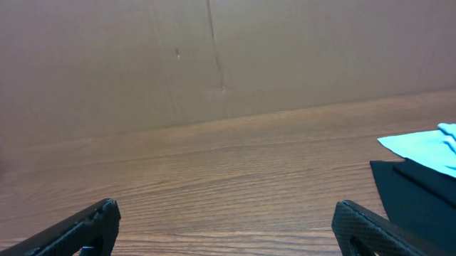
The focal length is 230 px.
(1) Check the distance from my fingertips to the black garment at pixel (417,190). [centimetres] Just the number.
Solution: 32.7
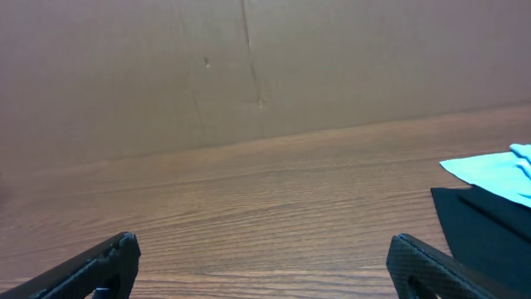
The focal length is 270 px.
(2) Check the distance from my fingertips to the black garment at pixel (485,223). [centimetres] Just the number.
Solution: 32.7
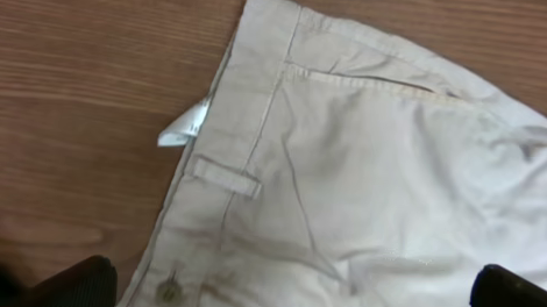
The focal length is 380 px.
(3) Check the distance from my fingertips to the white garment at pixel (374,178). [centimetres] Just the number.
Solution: 21.1
